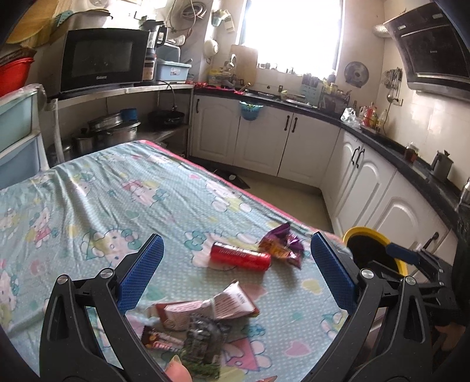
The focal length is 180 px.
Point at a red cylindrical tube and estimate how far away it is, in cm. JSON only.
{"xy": [226, 254], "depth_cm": 25.4}
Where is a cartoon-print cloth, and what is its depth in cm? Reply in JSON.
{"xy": [123, 200], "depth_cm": 33.1}
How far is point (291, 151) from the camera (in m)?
1.44
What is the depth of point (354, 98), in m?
1.43
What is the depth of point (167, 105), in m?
1.44
